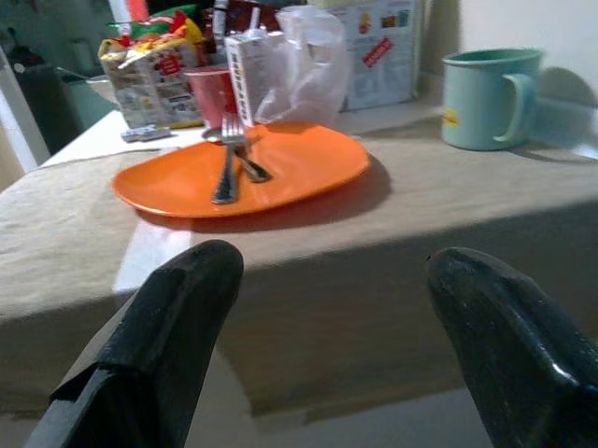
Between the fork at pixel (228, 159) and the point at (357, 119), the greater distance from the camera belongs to the point at (357, 119).
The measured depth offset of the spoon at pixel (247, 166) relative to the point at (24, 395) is twelve centimetres.
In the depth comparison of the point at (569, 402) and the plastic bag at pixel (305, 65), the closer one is the point at (569, 402).
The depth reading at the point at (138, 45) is fifty-seven centimetres.
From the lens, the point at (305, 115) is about forty-five centimetres away.
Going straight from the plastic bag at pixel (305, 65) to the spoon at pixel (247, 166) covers fourteen centimetres.
